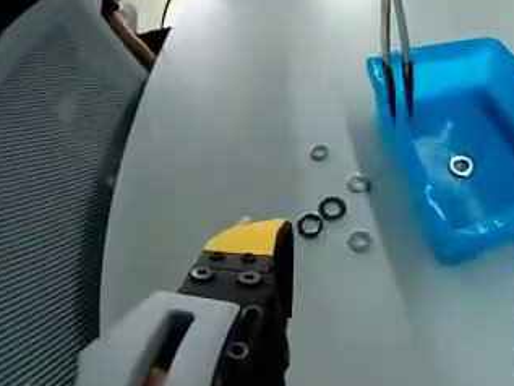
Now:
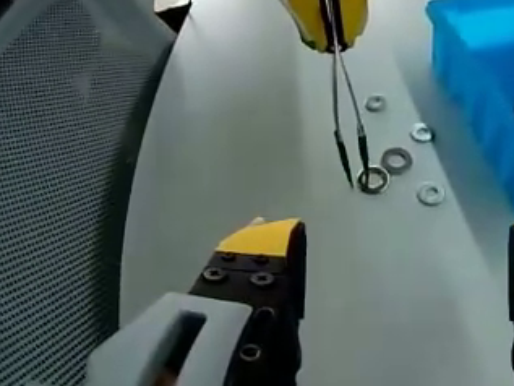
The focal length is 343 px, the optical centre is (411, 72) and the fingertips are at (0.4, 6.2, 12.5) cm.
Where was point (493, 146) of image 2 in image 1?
[420, 200]
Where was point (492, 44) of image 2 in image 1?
[435, 95]
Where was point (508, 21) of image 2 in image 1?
[452, 72]
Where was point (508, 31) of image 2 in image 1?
[452, 81]
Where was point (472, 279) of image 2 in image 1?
[398, 324]
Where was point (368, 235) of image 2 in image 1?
[306, 276]
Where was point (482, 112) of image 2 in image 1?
[412, 167]
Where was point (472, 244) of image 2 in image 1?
[396, 290]
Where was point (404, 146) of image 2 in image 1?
[340, 195]
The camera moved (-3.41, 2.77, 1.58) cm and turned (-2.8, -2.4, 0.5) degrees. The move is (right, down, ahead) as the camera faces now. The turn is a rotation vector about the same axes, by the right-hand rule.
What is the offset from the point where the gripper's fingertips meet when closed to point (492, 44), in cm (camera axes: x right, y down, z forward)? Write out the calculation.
In image 1: (435, 95)
Lens distortion: small
Corrected for the turn = (435, 95) rotated by (2.8, 2.4, -0.5) degrees = (450, 78)
Shift in x = 450 - 492 = -42 px
Pixels from centre = 450 - 411 = 39 px
Depth = (focal length * move right - pixels from centre * move ahead) / shift = (343 * (-3.41) - 39 * 1.58) / (-42) = (-1169.63 - 61.62) / (-42) = -1231.25 / (-42) = 29.3 cm
Right of the camera = (x - centre x) * depth / focal length = (492 - 411) * 29.3 / 343 = 6.9 cm
Down from the camera = (y - centre y) * depth / focal length = (44 - 72) * 29.3 / 343 = -2.4 cm
From the fingertips = (right, down, depth) - fingertips = (6.9, -2.4, 29.3) - (0.4, 6.2, 12.5) = (6.5, -8.6, 16.8) cm
Is that point where the fingertips would close? no
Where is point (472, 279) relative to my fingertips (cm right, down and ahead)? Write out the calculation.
In image 1: (398, 324)
Lens distortion: too large to triangulate
Estimated depth ~ 14.8 cm
Right of the camera ~ 3.1 cm
Down from the camera ~ 10.4 cm
From the fingertips = (right, down, depth) - fingertips = (3.1, 10.4, 14.8) - (0.4, 6.2, 12.5) = (2.7, 4.2, 2.3) cm
Is that point where the fingertips would close? no
